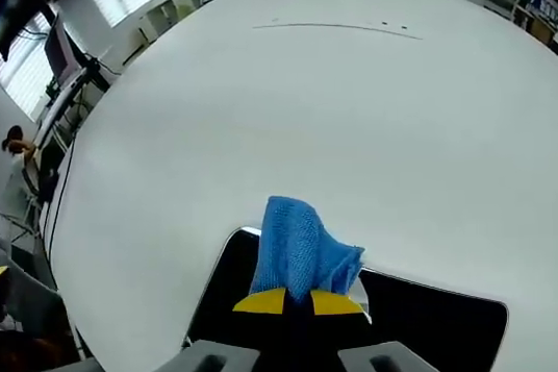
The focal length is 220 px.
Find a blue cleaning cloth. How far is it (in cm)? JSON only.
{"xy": [300, 248], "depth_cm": 11.2}
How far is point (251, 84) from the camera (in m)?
0.24
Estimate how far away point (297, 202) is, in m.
0.12
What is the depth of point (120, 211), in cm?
20.5
